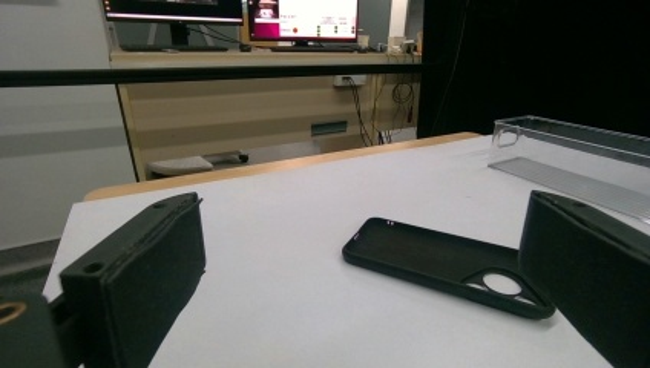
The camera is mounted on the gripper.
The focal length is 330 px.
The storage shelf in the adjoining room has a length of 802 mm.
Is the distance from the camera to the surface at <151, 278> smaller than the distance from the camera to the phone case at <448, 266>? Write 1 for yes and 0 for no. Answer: 1
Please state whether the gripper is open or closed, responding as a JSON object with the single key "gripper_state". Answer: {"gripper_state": "open"}
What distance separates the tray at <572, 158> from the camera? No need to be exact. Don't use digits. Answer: Forty-three centimetres
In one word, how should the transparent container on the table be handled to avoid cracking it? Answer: Gently
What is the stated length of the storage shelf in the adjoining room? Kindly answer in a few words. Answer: It is 802 mm.
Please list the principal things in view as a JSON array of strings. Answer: ["gripper fingers", "black phone case", "clear plastic tray", "table with a white surface", "monitors", "cables", "desk"]
